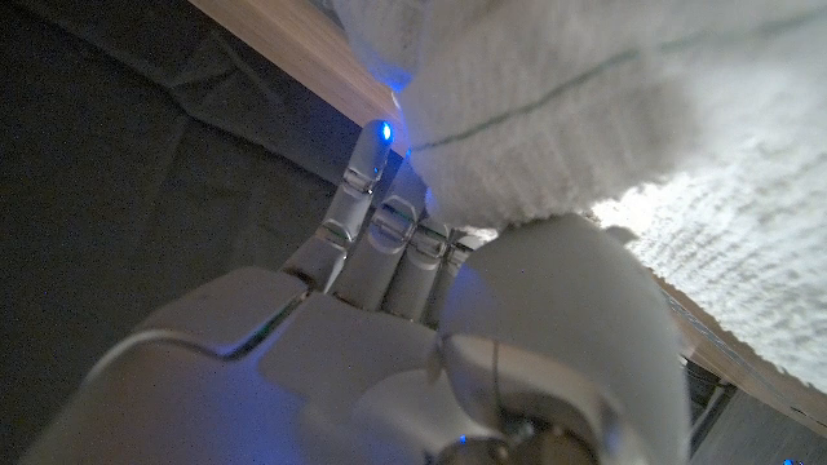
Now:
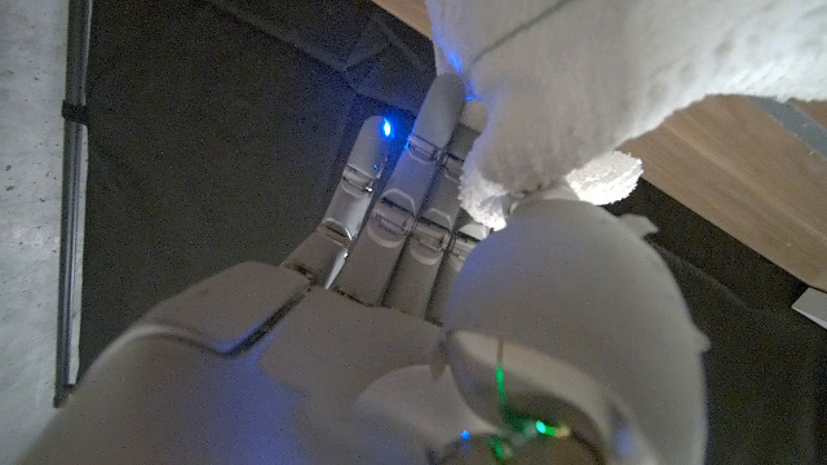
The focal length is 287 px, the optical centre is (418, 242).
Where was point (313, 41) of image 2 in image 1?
[123, 40]
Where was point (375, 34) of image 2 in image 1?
[215, 53]
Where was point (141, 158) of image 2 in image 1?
out of view
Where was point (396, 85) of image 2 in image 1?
[242, 118]
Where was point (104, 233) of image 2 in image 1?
out of view
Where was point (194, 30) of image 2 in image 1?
out of view
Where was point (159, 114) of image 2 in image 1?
out of view
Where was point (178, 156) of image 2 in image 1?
out of view
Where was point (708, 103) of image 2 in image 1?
hidden
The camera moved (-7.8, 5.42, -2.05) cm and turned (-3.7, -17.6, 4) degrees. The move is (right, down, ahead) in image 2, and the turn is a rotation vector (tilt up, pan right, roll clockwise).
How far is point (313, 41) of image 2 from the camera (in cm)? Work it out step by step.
In image 1: (123, 40)
Lens distortion: small, but non-square pixels can throw off triangulation
Depth ≈ 40.1 cm
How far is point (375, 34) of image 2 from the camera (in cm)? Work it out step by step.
In image 1: (215, 53)
Lens distortion: small, but non-square pixels can throw off triangulation
Depth ≈ 39.6 cm
